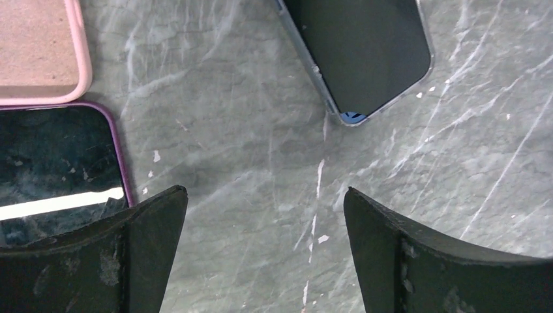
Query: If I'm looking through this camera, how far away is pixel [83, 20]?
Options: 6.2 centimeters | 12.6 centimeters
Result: 12.6 centimeters
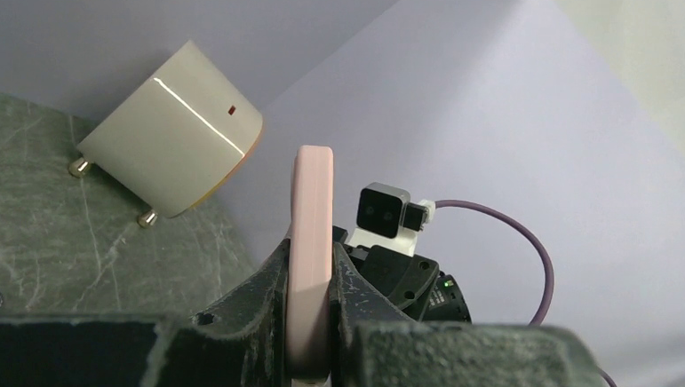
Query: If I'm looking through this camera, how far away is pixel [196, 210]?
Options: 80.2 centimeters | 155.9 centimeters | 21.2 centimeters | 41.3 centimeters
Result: 80.2 centimeters
